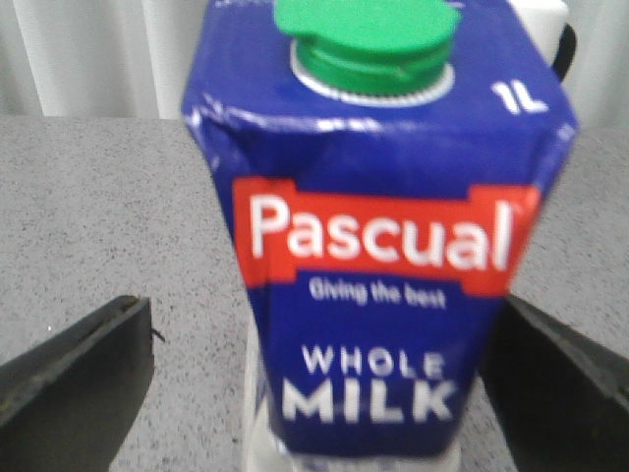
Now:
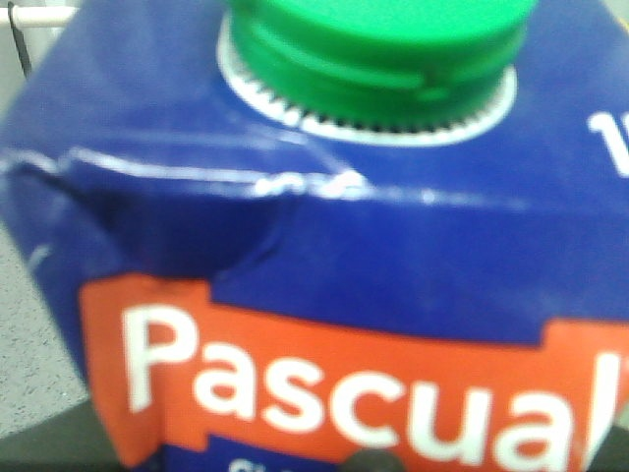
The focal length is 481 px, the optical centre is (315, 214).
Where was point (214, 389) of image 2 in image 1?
moved
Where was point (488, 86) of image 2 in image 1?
moved
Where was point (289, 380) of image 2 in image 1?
moved
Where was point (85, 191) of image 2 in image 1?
moved
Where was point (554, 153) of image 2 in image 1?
moved
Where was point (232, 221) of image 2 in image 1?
moved
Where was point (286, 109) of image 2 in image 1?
moved
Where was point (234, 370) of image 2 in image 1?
moved
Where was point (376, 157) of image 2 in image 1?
moved
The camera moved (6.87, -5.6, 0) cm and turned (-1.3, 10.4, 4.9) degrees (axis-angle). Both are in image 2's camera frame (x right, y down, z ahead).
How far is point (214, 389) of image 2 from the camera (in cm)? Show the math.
Match in image 1: it moved, so can't triangulate
Depth ≈ 5.5 cm
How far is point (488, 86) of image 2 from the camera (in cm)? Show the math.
Match in image 1: it moved, so can't triangulate
Depth ≈ 5.1 cm
